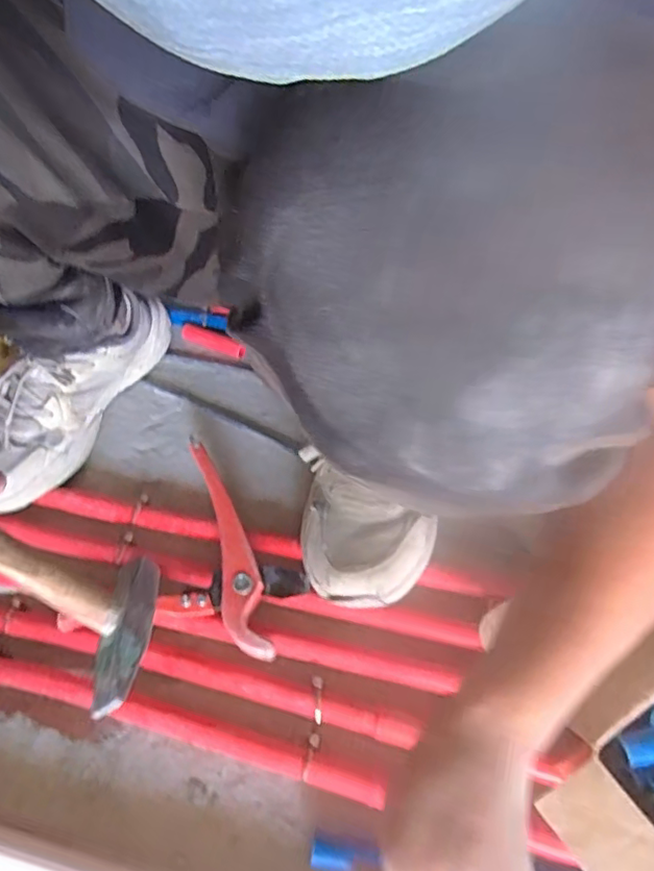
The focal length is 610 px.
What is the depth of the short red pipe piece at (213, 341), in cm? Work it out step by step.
Opposite edges: (180, 333), (245, 353)
Real span ~ 7.9 cm
Span in the image = sqrt((245 - 180)**2 + (353 - 333)**2) = 68 px
Depth = focal length * real span / span in the image = 610 * 7.9 / 68 = 70.9 cm
